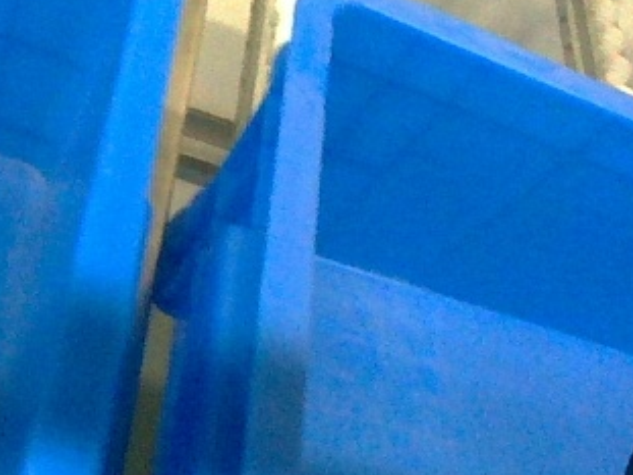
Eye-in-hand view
What's the camera's distance to the point at (540,82)? No need to be exact. Use a full sentence. -> Measured from the camera, the point at (540,82) is 0.33 meters away.
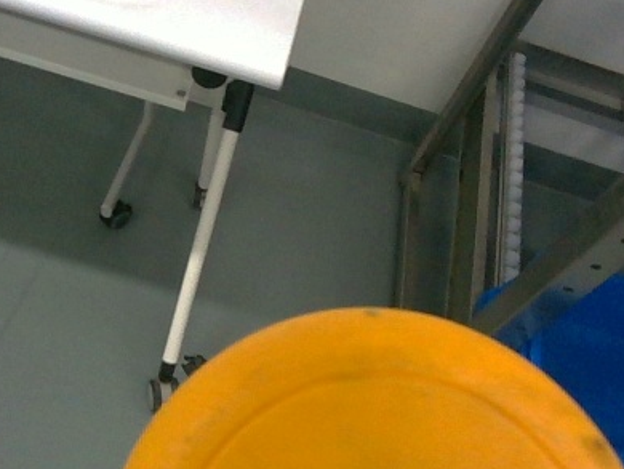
What's the camera's distance to the point at (407,264)? No need to be exact. Use a full sentence. -> Measured from the camera, the point at (407,264) is 1.32 meters away.
